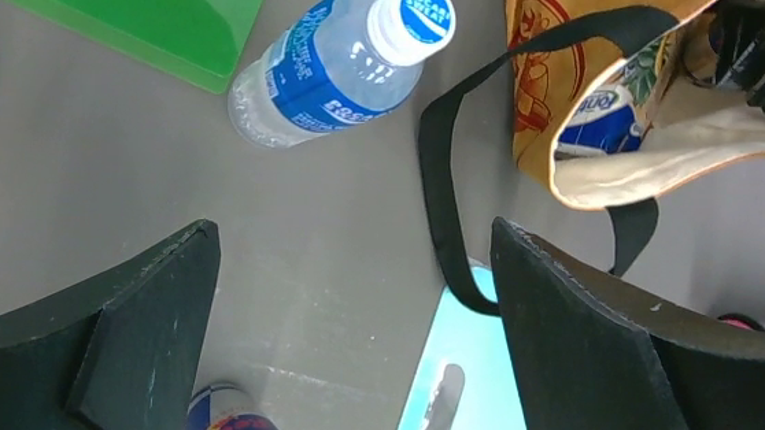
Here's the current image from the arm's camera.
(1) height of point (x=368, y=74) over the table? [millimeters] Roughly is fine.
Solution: 172 mm
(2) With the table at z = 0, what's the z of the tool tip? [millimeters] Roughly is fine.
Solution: 242 mm
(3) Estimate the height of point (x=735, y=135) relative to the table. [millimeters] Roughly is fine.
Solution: 159 mm
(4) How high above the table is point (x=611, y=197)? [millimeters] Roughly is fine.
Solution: 146 mm
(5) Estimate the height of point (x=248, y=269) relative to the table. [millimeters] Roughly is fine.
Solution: 0 mm
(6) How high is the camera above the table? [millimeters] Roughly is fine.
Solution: 377 mm
